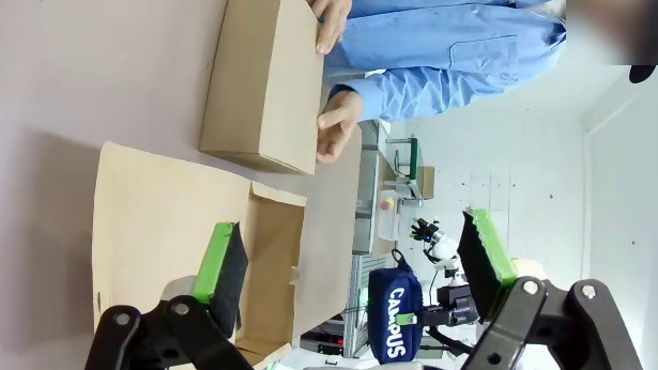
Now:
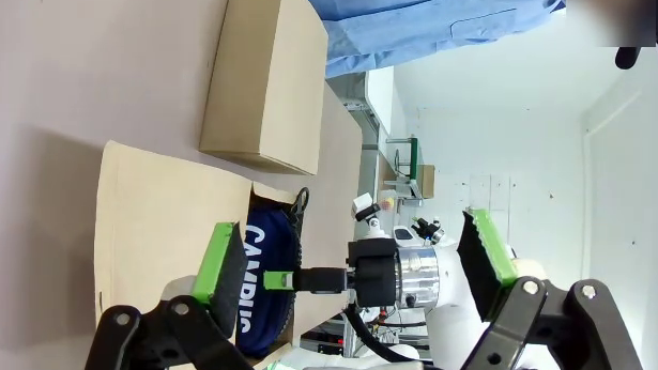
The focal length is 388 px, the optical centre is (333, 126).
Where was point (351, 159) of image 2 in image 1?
[350, 160]
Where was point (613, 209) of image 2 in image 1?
[613, 209]
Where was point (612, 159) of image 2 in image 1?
[612, 160]
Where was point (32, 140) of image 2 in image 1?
[31, 141]
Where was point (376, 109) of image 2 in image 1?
hidden
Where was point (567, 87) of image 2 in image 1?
[567, 87]
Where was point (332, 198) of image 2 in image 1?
[331, 198]
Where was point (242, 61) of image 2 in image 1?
[241, 61]
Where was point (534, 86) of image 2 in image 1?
[534, 86]
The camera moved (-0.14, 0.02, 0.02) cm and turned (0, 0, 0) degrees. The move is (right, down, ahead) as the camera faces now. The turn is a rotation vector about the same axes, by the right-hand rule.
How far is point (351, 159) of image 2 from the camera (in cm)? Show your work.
In image 1: (350, 160)
Lens distortion: small
Corrected for the turn = (350, 160) rotated by (0, 0, 0) degrees = (350, 160)
Shift in x = 350 - 351 = -1 px, too small to triangulate
Depth by eye ≈ 113.8 cm
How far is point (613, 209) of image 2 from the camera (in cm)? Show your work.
In image 1: (613, 209)
Lens distortion: too large to triangulate
Depth by eye ≈ 290.1 cm
